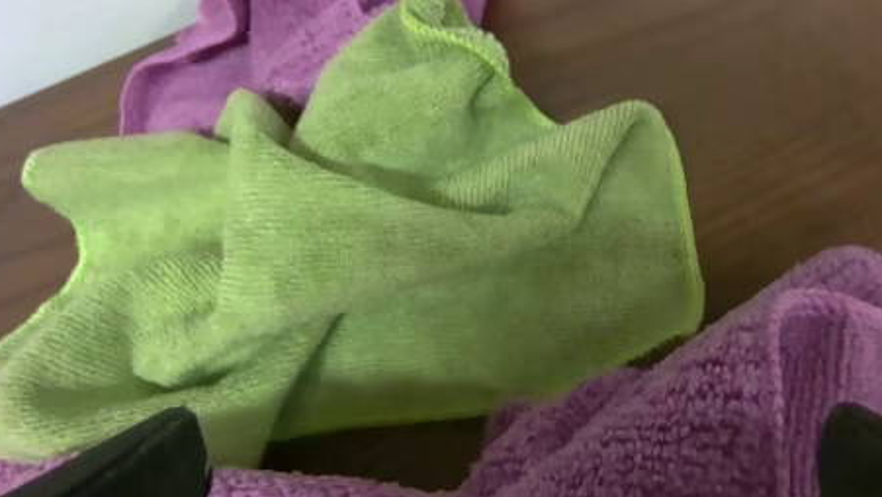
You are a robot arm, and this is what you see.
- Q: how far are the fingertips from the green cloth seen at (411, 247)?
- The green cloth seen at (411, 247) sits 95 mm from the gripper's fingertips.
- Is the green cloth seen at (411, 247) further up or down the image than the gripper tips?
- The green cloth seen at (411, 247) is further up in the image.
